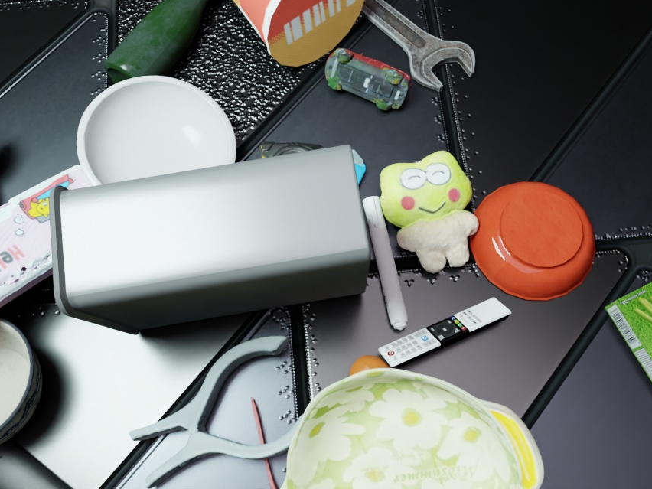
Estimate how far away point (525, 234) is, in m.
0.65
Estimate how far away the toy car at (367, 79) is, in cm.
73.0
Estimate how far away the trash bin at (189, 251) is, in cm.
57.8
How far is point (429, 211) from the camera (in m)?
0.65
